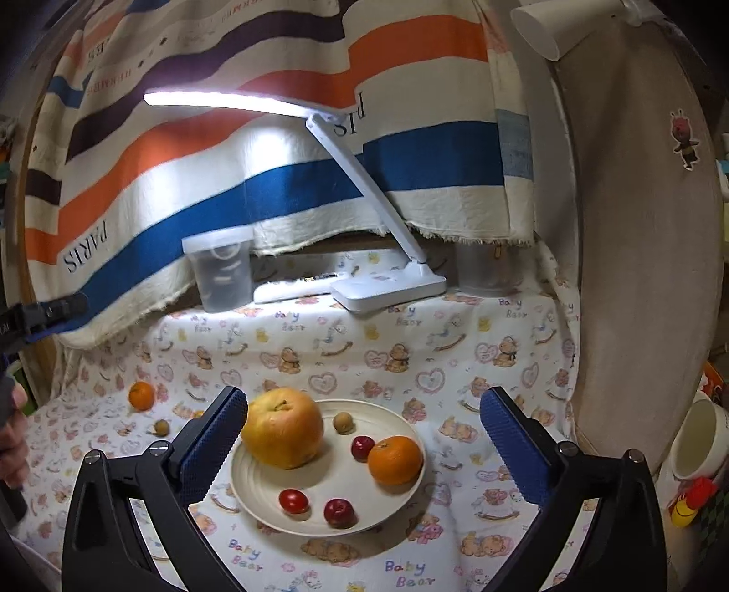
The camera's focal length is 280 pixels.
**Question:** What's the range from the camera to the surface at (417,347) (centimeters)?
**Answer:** approx. 30.8 centimeters

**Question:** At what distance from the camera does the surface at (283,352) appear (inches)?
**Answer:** approx. 12.7 inches

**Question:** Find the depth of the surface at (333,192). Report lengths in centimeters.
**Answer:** approx. 36.1 centimeters

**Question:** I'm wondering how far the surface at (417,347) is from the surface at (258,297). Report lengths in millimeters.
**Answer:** approx. 211 millimeters

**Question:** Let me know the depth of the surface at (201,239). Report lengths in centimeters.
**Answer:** approx. 29.1 centimeters

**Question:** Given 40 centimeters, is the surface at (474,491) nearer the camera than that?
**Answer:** yes

